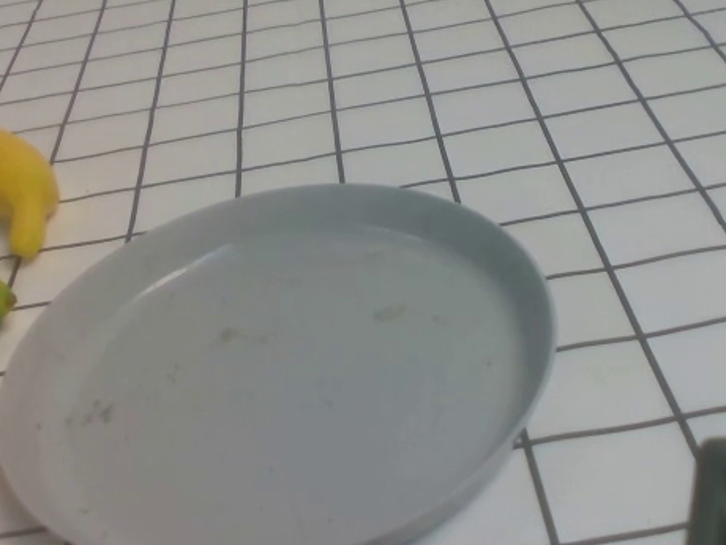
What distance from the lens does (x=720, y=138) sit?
415 mm

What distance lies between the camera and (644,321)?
33.3cm

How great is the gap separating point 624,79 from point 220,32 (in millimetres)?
253

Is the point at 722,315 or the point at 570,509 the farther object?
the point at 722,315

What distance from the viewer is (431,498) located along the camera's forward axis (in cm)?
28.5

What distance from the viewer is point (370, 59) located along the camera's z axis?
0.54m

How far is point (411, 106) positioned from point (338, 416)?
0.701 feet

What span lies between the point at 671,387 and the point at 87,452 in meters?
0.20

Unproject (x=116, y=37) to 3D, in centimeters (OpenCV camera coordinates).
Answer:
(-15.3, -14.5, 61.8)

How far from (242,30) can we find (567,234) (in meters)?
0.29

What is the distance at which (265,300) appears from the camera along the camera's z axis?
1.235 feet

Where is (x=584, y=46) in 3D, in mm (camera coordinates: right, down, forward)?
(115, -117, 504)

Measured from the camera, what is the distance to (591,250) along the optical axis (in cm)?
37.0

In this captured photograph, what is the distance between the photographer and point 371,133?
47.1cm

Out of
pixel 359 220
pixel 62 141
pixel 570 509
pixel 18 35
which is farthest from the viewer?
pixel 18 35

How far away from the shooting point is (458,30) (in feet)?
1.79

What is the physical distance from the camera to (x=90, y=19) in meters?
0.65

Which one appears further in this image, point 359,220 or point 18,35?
point 18,35

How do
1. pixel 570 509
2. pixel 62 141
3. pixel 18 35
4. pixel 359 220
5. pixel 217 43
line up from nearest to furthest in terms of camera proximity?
1. pixel 570 509
2. pixel 359 220
3. pixel 62 141
4. pixel 217 43
5. pixel 18 35

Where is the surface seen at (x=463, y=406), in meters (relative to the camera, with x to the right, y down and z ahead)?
(0.033, 0.044, 0.313)

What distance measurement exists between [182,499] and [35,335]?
0.317 ft

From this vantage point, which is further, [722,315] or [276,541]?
[722,315]

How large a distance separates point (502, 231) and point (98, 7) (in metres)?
0.41
